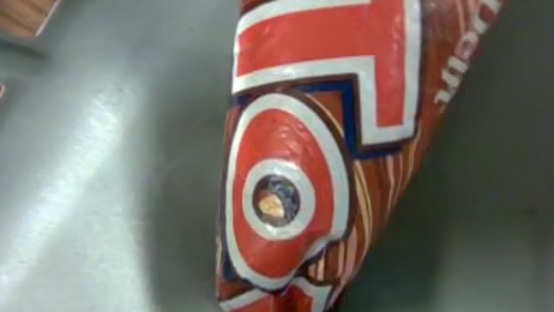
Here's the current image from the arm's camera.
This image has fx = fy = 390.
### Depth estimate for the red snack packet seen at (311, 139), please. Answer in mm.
It's 65 mm away.

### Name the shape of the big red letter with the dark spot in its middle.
An oval

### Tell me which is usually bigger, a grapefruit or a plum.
A grapefruit

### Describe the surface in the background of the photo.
It is a plain, smooth grey surface with some light reflecting off it.

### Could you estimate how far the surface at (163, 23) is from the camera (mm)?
Estimated at 96 mm.

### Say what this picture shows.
A close, slightly blurry view of a shiny wrapper with big red, white-edged lettering, in front of a grey surface.

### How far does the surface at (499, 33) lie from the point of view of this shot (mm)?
Estimated at 87 mm.

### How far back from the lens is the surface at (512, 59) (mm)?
Close to 87 mm.

